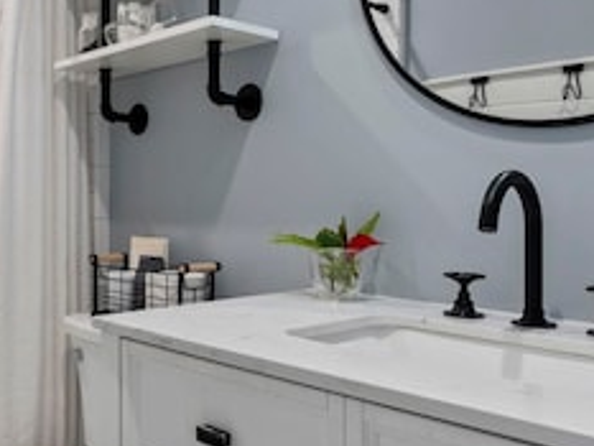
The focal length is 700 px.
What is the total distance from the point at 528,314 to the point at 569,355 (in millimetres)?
121

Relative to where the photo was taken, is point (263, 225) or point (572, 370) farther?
point (263, 225)

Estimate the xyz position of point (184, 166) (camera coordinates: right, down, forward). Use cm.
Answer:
(-32, -16, 190)

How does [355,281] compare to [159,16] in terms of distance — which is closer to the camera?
[355,281]

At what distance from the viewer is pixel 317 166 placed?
1.60 meters

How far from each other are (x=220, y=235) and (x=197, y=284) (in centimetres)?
16

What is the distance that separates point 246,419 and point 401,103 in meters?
0.75

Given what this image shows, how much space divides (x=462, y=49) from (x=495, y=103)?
125mm

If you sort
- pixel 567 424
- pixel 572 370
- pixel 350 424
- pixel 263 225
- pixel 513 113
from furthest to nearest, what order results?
pixel 263 225, pixel 513 113, pixel 572 370, pixel 350 424, pixel 567 424

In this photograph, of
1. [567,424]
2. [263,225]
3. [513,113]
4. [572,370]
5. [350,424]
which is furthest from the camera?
[263,225]

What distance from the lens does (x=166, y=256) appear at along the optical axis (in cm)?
192

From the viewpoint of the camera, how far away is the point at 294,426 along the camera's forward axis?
3.05 ft

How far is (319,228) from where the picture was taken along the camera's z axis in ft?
5.24

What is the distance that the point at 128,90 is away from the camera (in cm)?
205

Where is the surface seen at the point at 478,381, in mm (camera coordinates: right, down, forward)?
(197, 183, 890)

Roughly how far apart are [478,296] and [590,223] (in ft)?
0.74

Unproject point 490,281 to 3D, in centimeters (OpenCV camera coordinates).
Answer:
(32, 10, 136)

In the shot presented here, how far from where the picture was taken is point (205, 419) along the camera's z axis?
3.39ft

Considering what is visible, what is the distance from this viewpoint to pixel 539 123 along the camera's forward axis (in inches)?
51.3

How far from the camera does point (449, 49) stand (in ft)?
4.62

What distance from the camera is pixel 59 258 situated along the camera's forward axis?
6.45 feet

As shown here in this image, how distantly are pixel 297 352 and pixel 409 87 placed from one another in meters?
0.69

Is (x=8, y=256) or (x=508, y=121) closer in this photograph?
(x=508, y=121)
